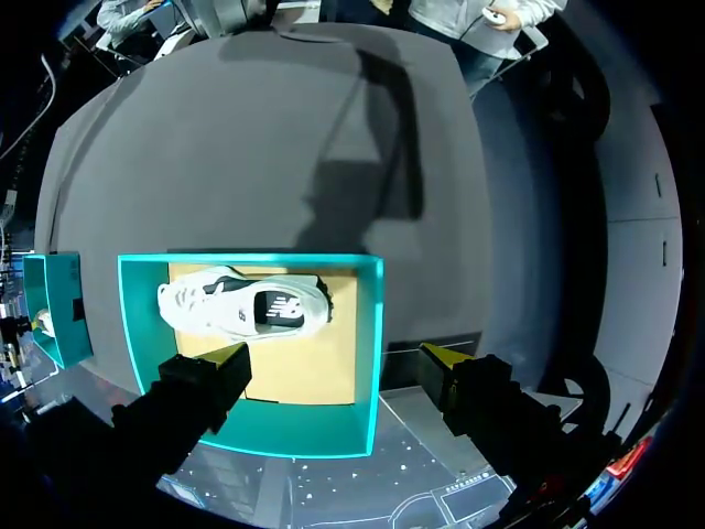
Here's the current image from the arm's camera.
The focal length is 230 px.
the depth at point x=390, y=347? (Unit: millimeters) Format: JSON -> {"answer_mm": 401}
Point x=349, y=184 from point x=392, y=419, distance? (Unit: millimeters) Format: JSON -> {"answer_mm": 470}
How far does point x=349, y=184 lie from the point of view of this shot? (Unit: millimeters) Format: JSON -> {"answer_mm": 385}
